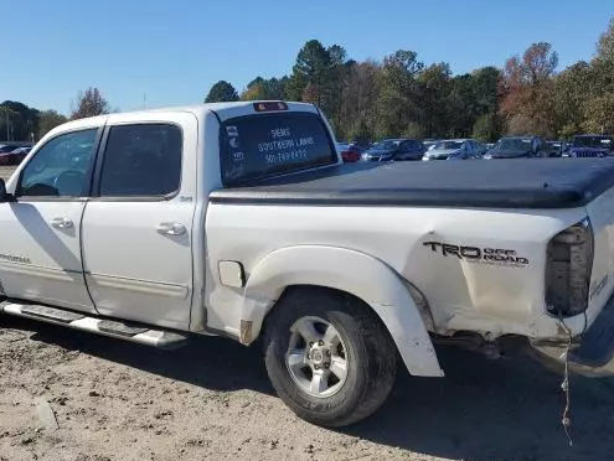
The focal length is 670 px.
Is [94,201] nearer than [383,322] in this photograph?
No

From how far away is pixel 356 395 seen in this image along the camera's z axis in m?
3.69

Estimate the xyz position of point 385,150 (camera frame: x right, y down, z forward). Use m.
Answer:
(4.19, -4.29, 36.08)

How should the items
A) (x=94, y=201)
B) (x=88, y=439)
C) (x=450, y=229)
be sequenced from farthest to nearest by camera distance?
(x=94, y=201)
(x=88, y=439)
(x=450, y=229)

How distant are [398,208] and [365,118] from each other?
228ft

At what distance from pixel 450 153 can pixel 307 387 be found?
31.0 metres

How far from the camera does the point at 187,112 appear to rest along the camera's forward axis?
448 centimetres

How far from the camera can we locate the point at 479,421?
158 inches

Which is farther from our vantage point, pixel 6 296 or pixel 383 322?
pixel 6 296

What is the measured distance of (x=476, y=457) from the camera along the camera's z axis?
11.9 ft

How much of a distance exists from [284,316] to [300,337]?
16cm

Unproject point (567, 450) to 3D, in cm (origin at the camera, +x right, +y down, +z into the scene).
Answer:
(142, 120, 364)

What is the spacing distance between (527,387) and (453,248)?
5.73 feet

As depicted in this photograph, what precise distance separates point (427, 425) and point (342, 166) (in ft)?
7.42

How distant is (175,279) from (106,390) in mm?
1012

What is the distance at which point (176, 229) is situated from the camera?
4.23m

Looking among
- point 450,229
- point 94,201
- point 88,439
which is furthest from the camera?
point 94,201

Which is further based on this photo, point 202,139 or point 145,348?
point 145,348

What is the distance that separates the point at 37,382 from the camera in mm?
4729

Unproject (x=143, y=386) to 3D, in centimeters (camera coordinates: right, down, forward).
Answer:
(-116, 111, 467)

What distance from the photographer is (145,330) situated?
178 inches

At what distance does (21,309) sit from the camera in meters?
5.24

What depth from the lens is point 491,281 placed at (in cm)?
321
